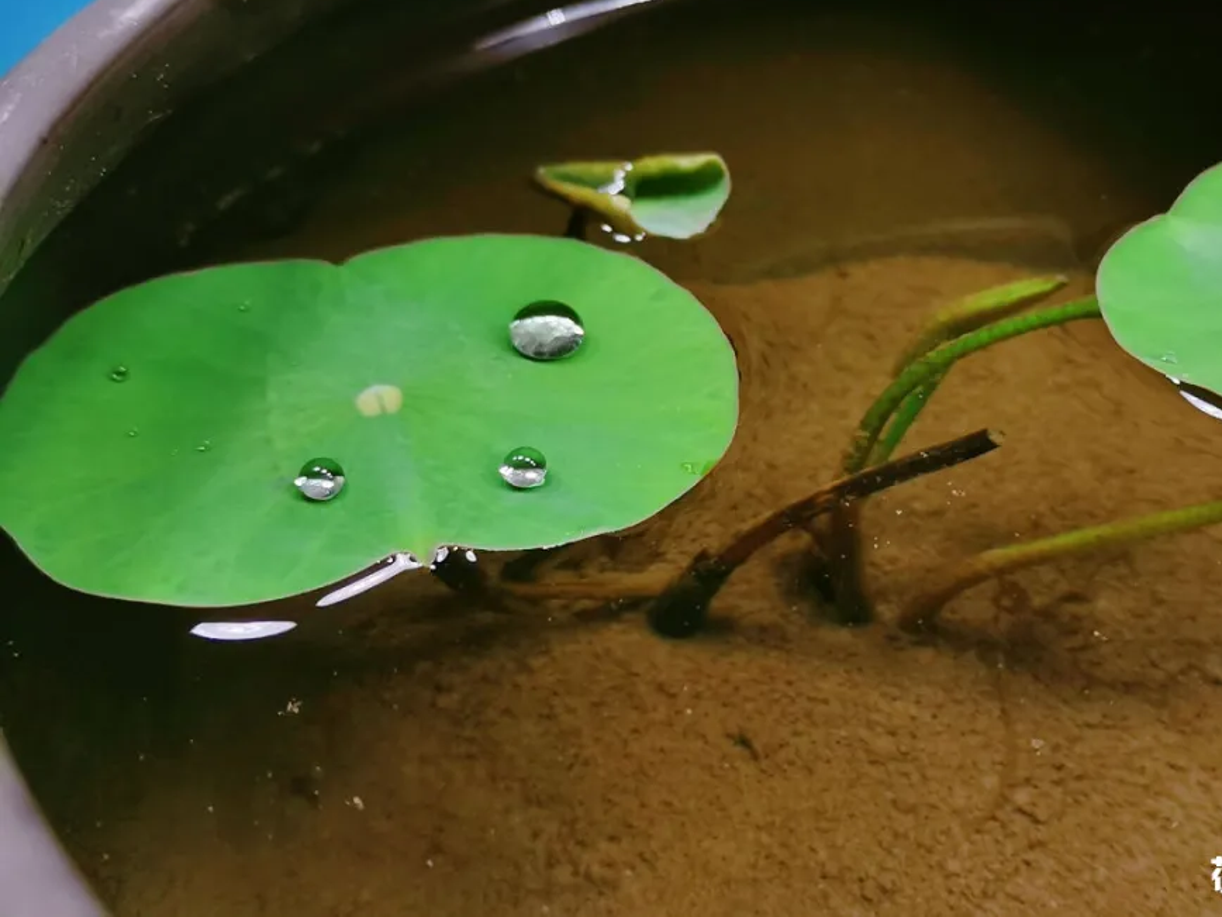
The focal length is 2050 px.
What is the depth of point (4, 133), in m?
0.233
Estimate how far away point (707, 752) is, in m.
0.232
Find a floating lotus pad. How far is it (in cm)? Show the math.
Location: (645, 192)
Opposite edges: (537, 182), (727, 197)
Apparent size = √((727 − 537)² + (197 − 182)²) = 191 px
Physical size ≈ 2.7 cm
Depth = focal length × physical size / apparent size = 2050 × 2.7 / 191 = 29.0 cm
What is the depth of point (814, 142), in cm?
30.4
